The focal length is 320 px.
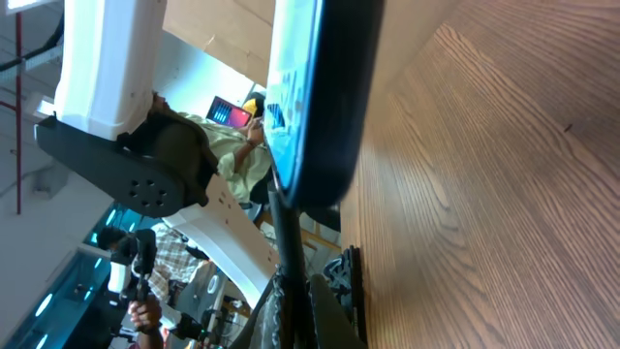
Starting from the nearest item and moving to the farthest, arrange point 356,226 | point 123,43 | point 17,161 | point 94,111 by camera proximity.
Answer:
point 123,43, point 94,111, point 356,226, point 17,161

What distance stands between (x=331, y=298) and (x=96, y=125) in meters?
0.293

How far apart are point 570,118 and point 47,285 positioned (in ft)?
17.677

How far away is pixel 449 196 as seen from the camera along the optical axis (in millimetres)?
447

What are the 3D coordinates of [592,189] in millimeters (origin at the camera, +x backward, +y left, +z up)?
(-292, -268, -16)

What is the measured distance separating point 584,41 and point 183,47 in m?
3.601

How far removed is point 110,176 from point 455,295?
394mm

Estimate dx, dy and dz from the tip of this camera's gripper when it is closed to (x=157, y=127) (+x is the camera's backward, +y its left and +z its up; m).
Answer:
(-0.223, 0.152, 0.081)

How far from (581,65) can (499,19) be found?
0.220m

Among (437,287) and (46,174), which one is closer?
(437,287)

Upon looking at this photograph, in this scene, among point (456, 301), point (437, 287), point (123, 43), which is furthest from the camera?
point (437, 287)

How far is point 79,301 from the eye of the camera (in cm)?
417.2

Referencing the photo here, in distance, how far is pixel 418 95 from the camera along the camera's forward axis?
64.9 cm

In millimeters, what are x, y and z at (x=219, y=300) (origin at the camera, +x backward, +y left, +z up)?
(-1548, 433, -628)

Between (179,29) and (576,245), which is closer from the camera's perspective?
(576,245)

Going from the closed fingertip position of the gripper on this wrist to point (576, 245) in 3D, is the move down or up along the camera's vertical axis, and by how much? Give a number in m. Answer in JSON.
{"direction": "down", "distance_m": 0.031}

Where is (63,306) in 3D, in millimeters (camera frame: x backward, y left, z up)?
(-4050, 3169, -1740)

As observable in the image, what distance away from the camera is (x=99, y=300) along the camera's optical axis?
4.277 meters

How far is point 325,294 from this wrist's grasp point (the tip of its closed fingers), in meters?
0.018

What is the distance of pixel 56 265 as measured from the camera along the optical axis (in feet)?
13.599

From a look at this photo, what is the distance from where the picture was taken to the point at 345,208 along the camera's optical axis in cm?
70.6

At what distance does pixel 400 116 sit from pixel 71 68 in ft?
1.882

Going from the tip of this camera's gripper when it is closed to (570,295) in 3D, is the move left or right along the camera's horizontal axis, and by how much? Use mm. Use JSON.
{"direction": "right", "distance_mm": 228}

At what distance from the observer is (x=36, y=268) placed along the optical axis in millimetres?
4006

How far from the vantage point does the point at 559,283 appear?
11.04 inches

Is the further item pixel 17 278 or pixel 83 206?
pixel 83 206

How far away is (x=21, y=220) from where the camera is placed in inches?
161.16
